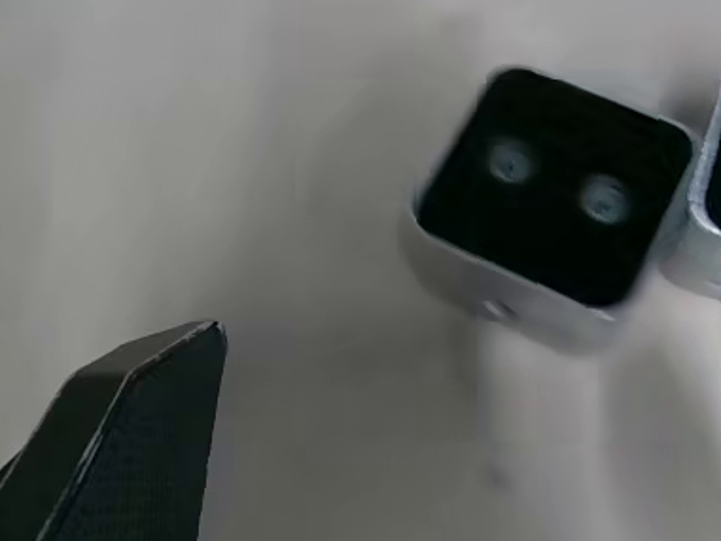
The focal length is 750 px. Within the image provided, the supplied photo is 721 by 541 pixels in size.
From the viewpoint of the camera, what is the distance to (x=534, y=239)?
0.131m

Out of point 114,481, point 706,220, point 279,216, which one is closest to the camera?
point 114,481

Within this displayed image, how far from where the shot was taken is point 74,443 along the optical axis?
0.067m

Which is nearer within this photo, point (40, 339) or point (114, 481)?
point (114, 481)

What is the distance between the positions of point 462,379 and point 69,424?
88 mm

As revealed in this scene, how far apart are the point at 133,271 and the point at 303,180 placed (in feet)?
0.135

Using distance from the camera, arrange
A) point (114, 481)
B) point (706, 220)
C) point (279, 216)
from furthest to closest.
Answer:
point (279, 216) → point (706, 220) → point (114, 481)

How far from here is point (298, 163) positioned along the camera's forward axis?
170mm

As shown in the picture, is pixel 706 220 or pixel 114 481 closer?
pixel 114 481

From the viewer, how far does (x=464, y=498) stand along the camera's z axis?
0.133m

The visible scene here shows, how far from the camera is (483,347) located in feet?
0.484

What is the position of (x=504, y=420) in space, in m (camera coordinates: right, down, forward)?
(0.027, 0.028, 0.140)

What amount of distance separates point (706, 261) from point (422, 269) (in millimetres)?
53

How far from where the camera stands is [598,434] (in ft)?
0.450

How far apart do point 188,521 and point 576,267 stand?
7.6cm

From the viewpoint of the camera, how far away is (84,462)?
65 mm

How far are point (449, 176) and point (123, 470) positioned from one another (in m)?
0.086

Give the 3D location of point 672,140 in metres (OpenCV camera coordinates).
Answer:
(0.059, -0.025, 0.139)

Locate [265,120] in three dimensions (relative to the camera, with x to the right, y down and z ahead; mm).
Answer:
(-22, -35, 176)

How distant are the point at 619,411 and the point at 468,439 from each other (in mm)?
29

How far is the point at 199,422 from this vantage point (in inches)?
3.63

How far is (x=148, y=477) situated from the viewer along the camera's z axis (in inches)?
2.97

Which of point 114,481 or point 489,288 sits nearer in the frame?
point 114,481
